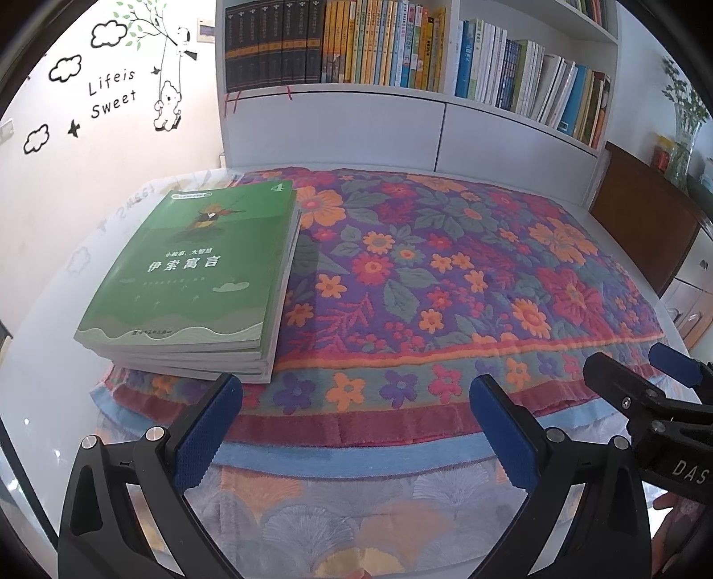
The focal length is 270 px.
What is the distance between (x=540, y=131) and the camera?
18.04 inches

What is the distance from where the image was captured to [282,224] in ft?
0.741

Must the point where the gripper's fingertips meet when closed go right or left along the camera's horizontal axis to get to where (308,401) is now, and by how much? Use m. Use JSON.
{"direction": "left", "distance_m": 0.031}

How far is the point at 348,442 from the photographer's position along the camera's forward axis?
162mm

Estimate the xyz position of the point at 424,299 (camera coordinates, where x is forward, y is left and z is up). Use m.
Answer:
(0.259, -0.068, -0.002)

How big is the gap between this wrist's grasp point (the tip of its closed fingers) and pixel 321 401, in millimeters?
67

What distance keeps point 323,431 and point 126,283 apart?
7.64 inches

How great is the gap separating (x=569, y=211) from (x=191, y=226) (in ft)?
2.525

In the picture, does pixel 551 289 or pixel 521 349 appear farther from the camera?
pixel 551 289

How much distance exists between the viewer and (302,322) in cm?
22.7

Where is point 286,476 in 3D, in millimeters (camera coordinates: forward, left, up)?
(144, 43, -115)

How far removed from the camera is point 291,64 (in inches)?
16.19

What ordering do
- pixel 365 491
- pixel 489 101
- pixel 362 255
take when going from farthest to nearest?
pixel 489 101 → pixel 362 255 → pixel 365 491

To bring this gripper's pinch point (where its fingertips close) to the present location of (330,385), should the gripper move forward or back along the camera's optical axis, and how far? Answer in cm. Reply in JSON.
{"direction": "forward", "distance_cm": 6.0}

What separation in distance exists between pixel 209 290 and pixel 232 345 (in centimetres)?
5.2

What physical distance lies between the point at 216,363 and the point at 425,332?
16.7 centimetres

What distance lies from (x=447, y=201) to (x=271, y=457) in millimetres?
432

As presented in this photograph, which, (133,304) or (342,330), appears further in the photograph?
(342,330)

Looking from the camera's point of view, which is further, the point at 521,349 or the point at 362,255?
the point at 362,255

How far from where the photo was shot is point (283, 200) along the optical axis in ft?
0.845

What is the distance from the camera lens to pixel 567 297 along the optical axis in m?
0.273

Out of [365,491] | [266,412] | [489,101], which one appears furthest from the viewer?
[489,101]

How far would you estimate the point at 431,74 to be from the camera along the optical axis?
0.446 metres

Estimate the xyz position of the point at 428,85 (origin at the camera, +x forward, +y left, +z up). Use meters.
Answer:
(0.466, -0.169, 0.478)

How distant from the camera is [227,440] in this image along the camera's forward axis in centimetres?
15.4

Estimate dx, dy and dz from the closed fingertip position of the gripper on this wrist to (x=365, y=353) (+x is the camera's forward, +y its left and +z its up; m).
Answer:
(0.082, -0.010, -0.009)

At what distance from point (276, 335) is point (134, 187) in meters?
1.835
